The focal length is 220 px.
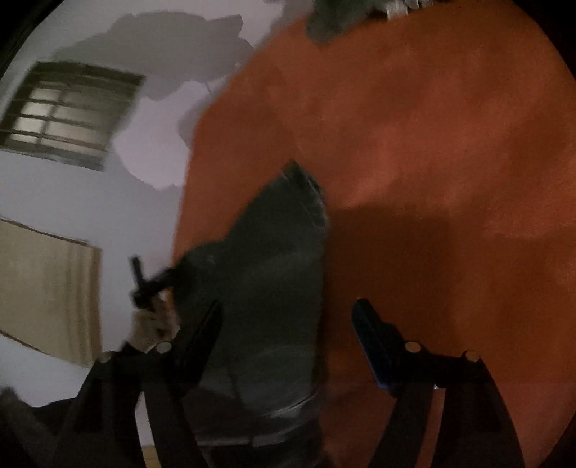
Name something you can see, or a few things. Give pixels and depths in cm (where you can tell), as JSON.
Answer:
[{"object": "orange blanket", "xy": [432, 144], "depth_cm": 11.5}, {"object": "dark jeans", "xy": [274, 259]}]

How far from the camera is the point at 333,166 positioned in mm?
193

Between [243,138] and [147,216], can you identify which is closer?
[243,138]

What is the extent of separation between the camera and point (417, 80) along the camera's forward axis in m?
0.120

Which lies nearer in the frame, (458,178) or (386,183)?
(458,178)

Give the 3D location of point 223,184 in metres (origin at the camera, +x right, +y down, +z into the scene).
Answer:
(-0.131, -0.121, 0.436)

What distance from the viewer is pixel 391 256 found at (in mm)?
137

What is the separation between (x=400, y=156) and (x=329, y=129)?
0.310ft

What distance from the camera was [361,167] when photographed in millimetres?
167

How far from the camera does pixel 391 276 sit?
135 millimetres

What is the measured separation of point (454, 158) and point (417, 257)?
69 millimetres

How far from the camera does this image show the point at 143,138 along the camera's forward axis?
29.83 inches

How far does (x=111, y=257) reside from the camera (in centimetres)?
76.6

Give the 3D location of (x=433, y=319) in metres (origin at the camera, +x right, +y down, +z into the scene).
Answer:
(0.088, 0.046, 0.105)

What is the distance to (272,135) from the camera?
30.6 centimetres

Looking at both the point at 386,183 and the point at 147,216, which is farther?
the point at 147,216

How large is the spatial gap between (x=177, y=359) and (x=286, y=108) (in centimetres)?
33.2

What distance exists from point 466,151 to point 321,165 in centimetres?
13.8
